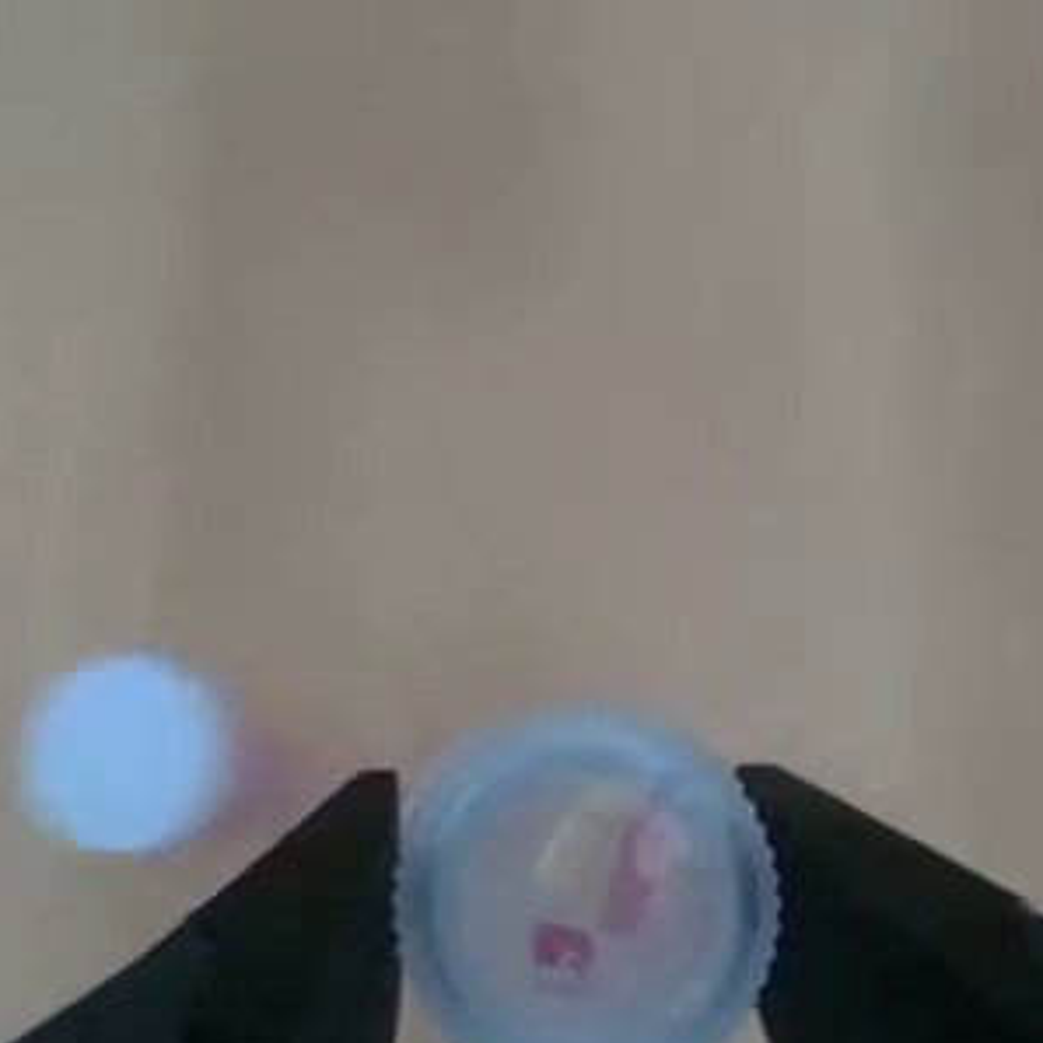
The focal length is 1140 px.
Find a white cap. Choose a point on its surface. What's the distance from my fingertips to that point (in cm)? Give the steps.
Where the fingertips would meet: at (576, 818), depth ≈ 10.9 cm
White cap: at (131, 729), depth ≈ 15.2 cm
Forward = object depth - fingertip depth = 15.2 - 10.9 = 4.3 cm
Right of the fingertips ≈ -5.5 cm
Down from the fingertips ≈ -0.5 cm
Distance = √(forward² + right² + down²) = √(4.3² + (-5.5)² + (-0.5)²) = 7.0 cm
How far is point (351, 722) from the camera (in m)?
0.213
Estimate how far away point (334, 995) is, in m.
0.071
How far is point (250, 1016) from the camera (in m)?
0.061
